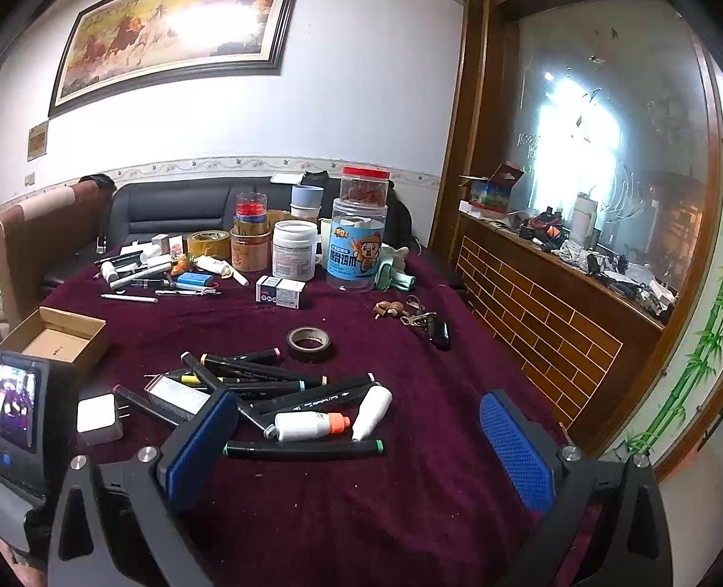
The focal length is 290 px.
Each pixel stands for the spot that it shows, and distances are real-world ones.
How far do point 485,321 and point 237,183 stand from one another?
1.45 metres

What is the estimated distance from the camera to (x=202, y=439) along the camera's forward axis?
0.246 ft

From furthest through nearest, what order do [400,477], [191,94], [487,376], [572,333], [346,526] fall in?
1. [191,94]
2. [572,333]
3. [487,376]
4. [400,477]
5. [346,526]

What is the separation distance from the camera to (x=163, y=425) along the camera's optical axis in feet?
0.71

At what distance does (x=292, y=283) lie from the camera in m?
0.47

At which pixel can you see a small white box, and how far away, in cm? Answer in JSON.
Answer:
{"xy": [280, 290], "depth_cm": 45.1}

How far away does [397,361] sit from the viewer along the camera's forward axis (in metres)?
0.38

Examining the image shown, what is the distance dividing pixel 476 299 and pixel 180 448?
1318 mm

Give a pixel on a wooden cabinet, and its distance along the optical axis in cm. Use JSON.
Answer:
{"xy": [550, 319], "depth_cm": 82.7}

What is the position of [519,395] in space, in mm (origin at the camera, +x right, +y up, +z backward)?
(205, -129, -317)

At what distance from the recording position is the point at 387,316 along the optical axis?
1.580ft

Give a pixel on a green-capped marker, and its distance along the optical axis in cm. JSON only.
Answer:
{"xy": [304, 450], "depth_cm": 22.4}

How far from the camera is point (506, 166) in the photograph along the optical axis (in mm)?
1071

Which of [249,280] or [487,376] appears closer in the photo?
[487,376]

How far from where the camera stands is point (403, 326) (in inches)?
18.14

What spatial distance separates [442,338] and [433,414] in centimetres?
14.9

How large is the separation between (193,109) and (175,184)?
50.8cm

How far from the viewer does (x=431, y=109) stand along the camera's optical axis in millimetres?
1586

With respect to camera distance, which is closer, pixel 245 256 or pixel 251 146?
pixel 245 256

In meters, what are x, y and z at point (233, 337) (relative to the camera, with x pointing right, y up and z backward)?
(-0.176, -0.060, -0.368)
